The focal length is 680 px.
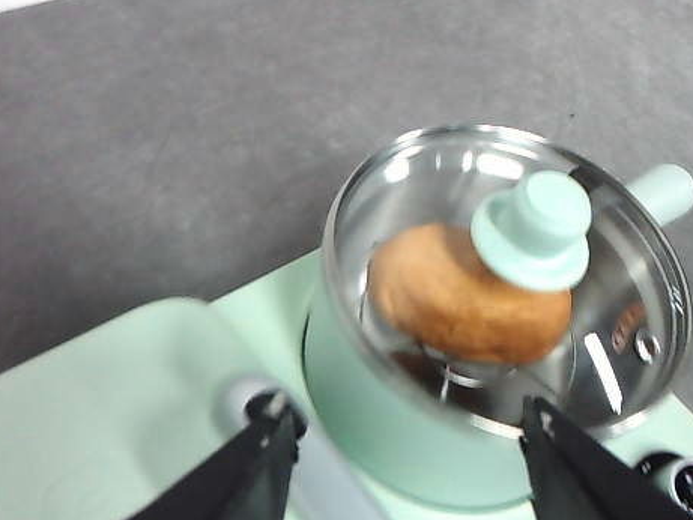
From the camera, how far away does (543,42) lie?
623 millimetres

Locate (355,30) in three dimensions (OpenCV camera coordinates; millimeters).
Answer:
(8, -194, 580)

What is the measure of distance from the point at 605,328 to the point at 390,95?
11.61 inches

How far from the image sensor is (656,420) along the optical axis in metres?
0.35

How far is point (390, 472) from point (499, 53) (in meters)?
0.43

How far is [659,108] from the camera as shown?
0.60 metres

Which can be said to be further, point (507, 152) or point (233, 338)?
point (507, 152)

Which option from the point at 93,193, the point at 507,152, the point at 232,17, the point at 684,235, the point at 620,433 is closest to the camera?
the point at 620,433

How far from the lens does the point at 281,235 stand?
1.461 ft

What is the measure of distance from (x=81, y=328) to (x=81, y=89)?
0.613ft

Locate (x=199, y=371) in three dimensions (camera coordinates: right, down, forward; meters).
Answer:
(-0.062, 0.047, 0.297)

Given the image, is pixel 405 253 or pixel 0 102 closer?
pixel 405 253

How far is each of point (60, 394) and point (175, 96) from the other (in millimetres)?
274

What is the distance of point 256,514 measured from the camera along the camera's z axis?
101 mm

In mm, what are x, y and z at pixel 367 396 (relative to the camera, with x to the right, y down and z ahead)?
(8, 54, 269)

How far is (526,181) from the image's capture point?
9.80 inches

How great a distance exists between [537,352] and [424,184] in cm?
9.8

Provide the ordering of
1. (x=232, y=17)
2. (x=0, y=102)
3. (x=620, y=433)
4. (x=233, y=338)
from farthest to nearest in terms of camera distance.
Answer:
(x=232, y=17) → (x=0, y=102) → (x=233, y=338) → (x=620, y=433)

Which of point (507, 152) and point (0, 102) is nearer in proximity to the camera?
point (507, 152)

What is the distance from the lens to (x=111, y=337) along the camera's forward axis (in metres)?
0.30

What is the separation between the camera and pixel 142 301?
0.40m

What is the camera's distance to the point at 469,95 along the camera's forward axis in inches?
22.06

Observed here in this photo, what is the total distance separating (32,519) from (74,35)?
14.72 inches
